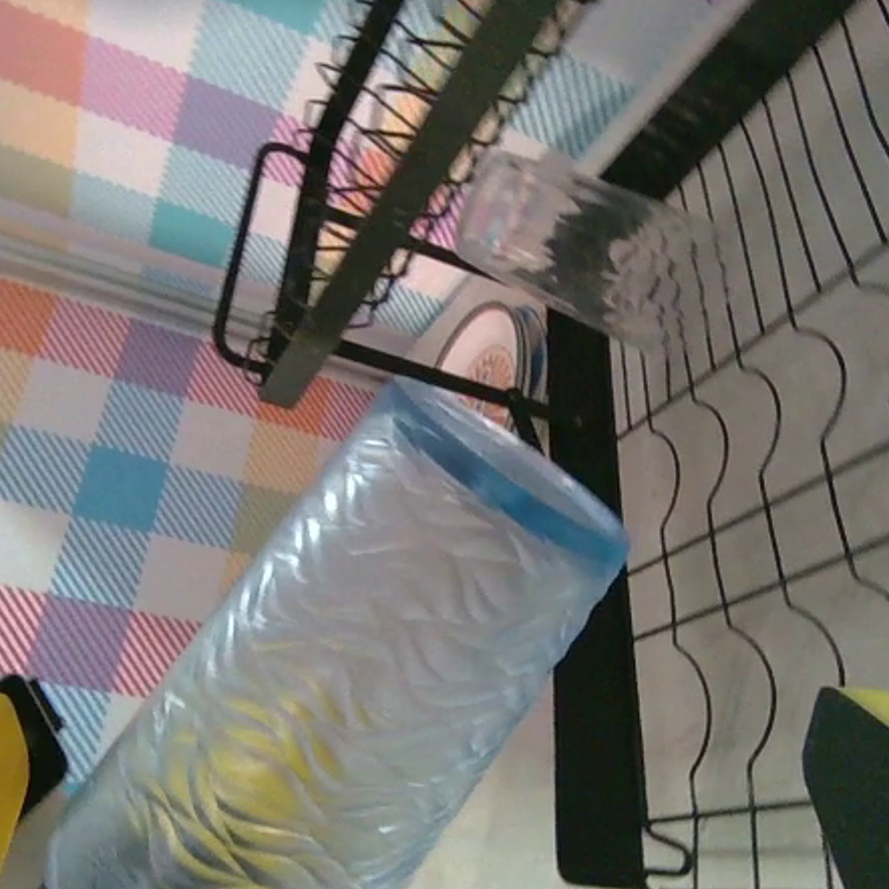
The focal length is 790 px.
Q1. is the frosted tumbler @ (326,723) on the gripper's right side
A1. No.

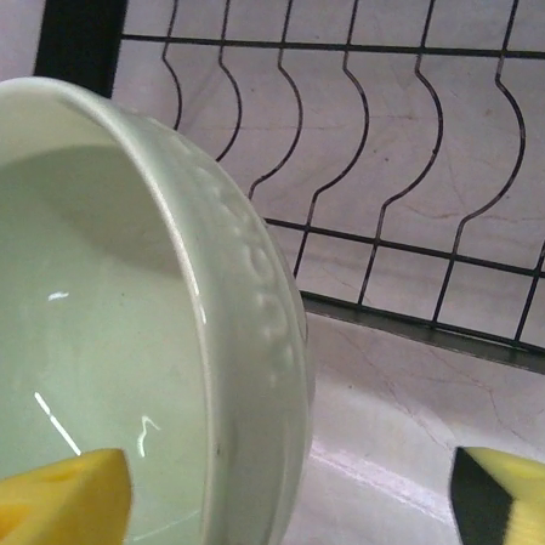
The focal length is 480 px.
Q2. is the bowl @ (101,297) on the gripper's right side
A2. No.

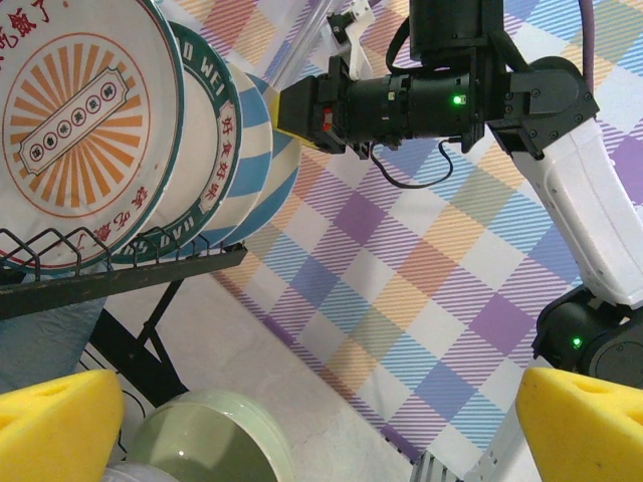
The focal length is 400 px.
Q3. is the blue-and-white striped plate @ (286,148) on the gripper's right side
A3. No.

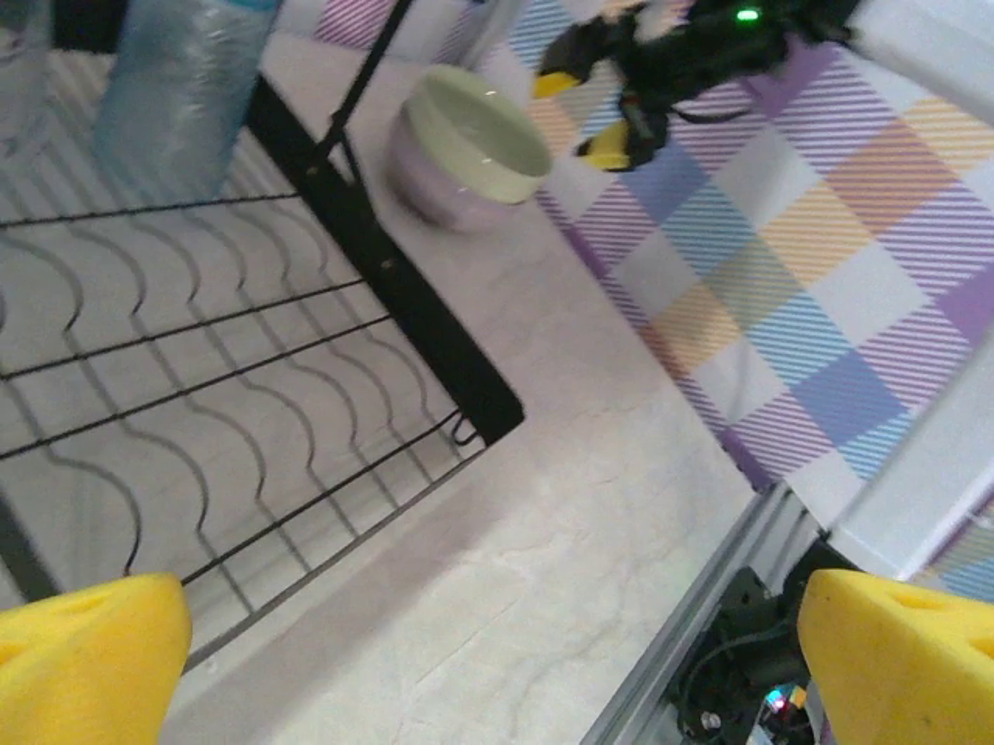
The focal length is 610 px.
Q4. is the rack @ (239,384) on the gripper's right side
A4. No.

